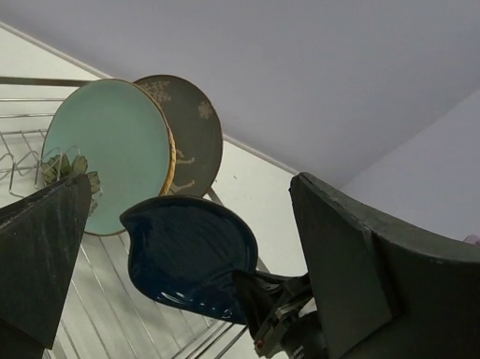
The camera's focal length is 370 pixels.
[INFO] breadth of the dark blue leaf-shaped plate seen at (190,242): 0.148 m
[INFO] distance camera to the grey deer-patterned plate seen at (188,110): 0.519 m
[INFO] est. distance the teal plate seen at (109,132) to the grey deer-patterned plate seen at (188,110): 0.115 m
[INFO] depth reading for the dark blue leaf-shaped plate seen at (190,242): 0.427 m
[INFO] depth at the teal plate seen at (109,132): 0.468 m
